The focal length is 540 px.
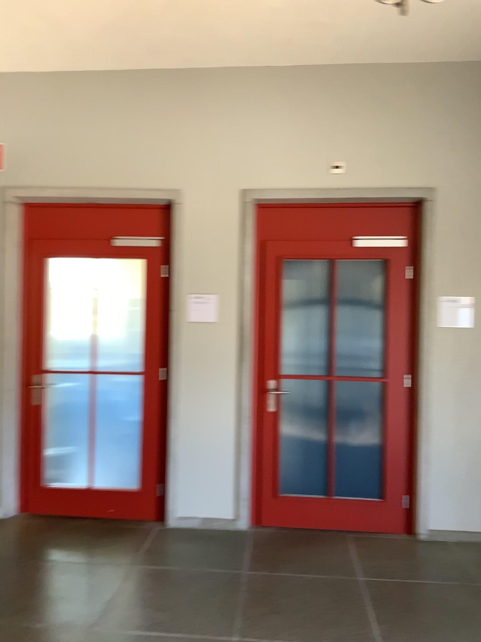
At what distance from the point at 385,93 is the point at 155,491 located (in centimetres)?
338

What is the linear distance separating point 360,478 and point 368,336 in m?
1.04

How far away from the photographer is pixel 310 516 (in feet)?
12.8

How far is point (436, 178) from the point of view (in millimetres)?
3803

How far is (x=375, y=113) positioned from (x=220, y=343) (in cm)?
200

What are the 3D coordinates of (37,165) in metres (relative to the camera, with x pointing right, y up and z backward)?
(-1.53, 1.12, -4.07)

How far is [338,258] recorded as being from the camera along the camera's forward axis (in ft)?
12.9

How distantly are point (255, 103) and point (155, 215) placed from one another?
3.64 feet

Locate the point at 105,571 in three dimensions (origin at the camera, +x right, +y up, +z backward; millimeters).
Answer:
(-792, -1520, -3166)

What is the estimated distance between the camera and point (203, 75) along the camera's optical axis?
397 cm

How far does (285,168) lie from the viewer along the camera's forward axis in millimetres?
3922

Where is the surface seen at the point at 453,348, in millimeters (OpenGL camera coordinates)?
(1477, -239, -3705)

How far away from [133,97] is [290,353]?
2.25m

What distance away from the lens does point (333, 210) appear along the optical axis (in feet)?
12.9

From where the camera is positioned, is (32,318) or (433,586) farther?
(32,318)

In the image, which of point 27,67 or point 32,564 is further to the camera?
point 27,67

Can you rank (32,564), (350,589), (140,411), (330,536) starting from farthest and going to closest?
1. (140,411)
2. (330,536)
3. (32,564)
4. (350,589)

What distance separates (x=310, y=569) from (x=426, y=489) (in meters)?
1.10

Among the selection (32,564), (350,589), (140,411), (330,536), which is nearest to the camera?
(350,589)

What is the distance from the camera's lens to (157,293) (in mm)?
4062

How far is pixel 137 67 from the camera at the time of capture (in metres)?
4.00

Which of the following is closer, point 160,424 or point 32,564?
point 32,564

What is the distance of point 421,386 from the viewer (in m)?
3.82
